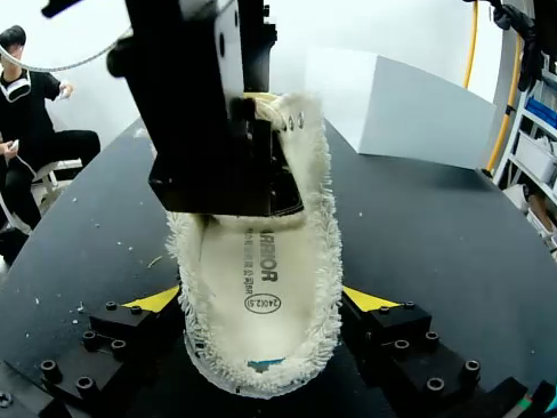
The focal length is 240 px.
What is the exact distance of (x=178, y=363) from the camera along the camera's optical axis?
0.096m

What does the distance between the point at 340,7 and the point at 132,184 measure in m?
1.525

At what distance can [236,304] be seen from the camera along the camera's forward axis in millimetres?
109

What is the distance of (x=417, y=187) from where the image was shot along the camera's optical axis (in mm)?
261

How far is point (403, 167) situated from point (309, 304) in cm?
27.0

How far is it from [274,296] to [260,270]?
18 millimetres

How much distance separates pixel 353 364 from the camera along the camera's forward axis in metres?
0.104

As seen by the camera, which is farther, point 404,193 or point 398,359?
point 404,193

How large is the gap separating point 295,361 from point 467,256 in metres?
0.197

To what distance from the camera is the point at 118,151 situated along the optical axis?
0.898 feet

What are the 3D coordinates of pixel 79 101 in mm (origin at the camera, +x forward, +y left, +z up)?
(1082, 1329, 734)

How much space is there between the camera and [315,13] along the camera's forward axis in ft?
3.468

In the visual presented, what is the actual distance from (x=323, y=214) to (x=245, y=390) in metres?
0.083

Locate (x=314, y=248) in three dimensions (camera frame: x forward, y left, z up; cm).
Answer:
(10.6, -1.6, -1.8)

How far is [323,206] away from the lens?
108 mm

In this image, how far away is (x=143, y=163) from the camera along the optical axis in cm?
24.8

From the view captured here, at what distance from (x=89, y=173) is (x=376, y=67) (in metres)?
0.377

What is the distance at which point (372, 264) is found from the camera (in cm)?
16.3

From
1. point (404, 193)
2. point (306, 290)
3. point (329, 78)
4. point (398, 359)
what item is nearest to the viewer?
point (398, 359)

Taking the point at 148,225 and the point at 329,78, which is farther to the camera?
the point at 329,78

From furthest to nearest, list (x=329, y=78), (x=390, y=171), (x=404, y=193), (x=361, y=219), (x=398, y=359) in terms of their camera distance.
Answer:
(x=329, y=78) > (x=390, y=171) > (x=404, y=193) > (x=361, y=219) > (x=398, y=359)

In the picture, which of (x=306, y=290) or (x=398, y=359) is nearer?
(x=398, y=359)

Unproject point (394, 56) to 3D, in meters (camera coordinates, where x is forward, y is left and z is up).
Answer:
(1.199, -0.767, 0.978)
